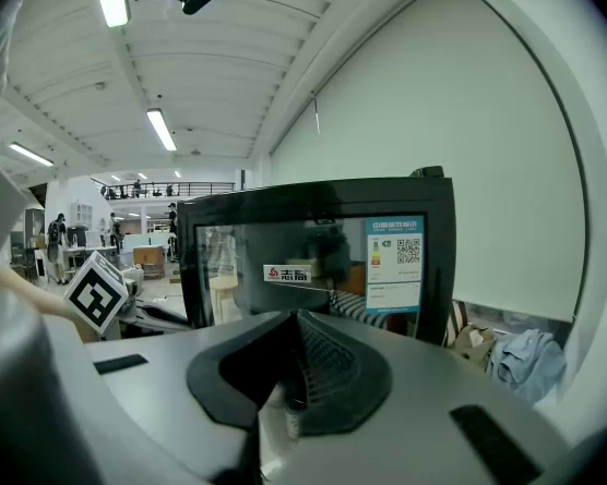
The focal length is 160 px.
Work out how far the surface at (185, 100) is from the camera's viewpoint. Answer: 1.51 meters
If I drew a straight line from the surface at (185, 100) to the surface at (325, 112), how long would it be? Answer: 1.99 meters
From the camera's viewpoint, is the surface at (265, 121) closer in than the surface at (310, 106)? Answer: nope
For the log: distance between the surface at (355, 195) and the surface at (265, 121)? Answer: 2.95 meters
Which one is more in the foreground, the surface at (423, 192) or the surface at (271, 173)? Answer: the surface at (423, 192)
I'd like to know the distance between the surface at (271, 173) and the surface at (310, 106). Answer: 1.62 meters
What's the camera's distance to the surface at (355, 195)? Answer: 0.18 meters
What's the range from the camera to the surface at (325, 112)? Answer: 1.37 meters
